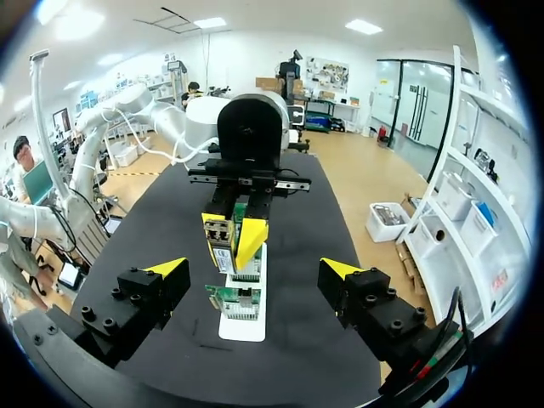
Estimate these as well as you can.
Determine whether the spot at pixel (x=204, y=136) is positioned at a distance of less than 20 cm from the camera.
No
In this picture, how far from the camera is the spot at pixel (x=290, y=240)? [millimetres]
424
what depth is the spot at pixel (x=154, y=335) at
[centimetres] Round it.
22
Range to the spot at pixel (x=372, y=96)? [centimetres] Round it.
338
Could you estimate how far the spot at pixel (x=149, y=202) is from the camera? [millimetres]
530
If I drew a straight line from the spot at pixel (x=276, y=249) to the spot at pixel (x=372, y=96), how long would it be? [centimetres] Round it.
490
